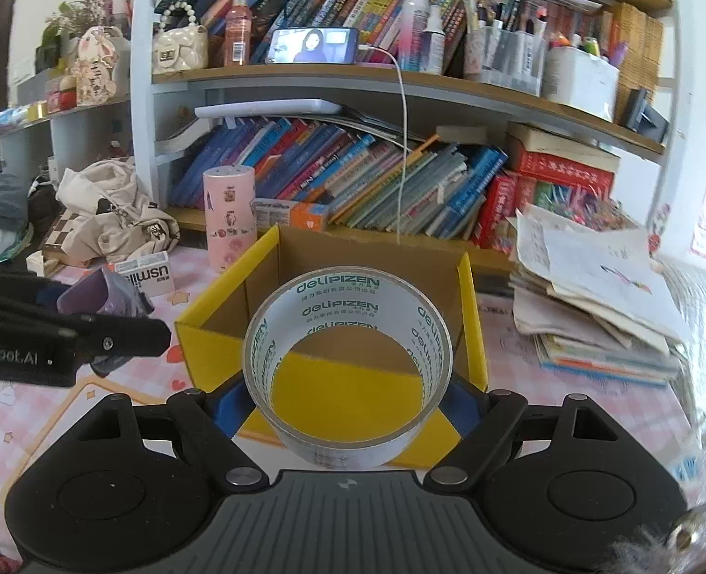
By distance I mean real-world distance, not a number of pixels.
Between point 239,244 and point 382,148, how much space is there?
291 millimetres

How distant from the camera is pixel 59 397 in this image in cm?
28.4

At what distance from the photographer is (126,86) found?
508 mm

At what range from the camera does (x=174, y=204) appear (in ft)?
2.232

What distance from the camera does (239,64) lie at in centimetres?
47.7

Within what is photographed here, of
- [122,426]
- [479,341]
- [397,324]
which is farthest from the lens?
[479,341]

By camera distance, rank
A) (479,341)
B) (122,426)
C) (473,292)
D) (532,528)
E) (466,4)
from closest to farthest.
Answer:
1. (532,528)
2. (122,426)
3. (479,341)
4. (473,292)
5. (466,4)

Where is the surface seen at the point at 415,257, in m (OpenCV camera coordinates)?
(0.074, -0.035, 0.406)

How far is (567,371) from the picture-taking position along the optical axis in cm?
40.6

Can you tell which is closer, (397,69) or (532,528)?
(532,528)

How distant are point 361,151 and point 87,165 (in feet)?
2.699

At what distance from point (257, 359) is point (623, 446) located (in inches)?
4.62

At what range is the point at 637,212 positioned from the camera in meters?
0.485

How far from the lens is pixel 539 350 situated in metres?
0.432

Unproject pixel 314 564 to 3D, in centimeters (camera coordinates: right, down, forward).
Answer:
(-0.5, 3.6, 3.5)

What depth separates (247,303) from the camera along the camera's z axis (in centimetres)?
37.1

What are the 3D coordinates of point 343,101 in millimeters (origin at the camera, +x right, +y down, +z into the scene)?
(-16, -370, 631)

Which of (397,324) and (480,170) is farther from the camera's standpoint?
(480,170)

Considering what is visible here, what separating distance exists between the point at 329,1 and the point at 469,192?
423 mm

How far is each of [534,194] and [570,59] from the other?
0.938 ft

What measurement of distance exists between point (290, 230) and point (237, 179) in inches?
5.36

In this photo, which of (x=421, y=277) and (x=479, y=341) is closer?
(x=479, y=341)

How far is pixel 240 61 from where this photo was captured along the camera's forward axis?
1.552ft
